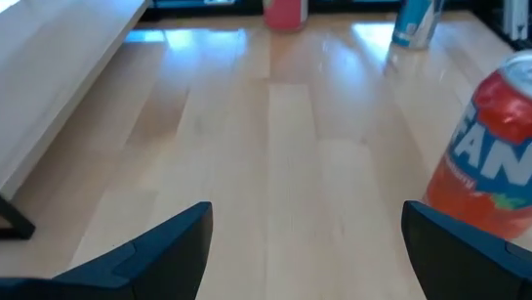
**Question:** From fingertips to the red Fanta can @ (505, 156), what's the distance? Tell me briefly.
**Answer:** Measured at the fingertips, my distance to the red Fanta can @ (505, 156) is 0.123 m.

